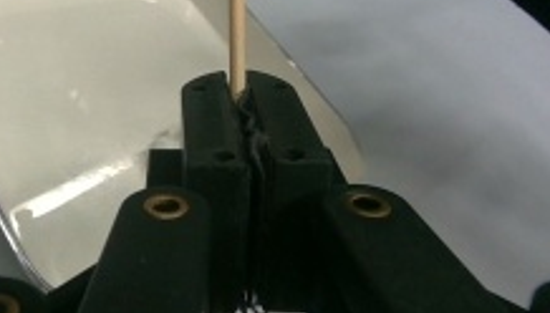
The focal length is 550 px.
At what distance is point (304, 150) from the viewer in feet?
0.273

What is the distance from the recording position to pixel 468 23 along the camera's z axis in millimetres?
426

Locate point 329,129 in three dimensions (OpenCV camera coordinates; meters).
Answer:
(0.022, -0.012, 0.245)

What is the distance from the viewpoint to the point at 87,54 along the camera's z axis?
0.214 meters

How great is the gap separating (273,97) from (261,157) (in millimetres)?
19

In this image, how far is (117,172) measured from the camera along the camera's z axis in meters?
0.190

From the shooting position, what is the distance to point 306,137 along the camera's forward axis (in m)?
0.087

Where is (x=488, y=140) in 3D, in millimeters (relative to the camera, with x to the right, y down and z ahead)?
(119, -11, 337)

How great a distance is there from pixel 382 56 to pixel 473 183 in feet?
0.286

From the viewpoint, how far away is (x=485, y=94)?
0.371 metres

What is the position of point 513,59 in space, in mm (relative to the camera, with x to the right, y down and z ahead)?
(171, -72, 427)

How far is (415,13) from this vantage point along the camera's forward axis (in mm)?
393

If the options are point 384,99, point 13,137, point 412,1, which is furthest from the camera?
point 412,1

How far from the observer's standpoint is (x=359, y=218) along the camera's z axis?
0.242 ft

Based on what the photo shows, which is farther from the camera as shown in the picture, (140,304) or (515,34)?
(515,34)

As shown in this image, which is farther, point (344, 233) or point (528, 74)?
point (528, 74)

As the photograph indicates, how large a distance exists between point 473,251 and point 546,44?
0.284 meters

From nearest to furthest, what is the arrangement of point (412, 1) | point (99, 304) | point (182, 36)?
point (99, 304)
point (182, 36)
point (412, 1)

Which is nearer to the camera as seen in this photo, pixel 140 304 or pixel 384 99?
pixel 140 304

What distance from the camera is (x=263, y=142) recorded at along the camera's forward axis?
86 mm

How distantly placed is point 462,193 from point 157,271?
255mm

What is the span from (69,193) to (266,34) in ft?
0.403

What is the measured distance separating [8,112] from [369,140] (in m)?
0.170
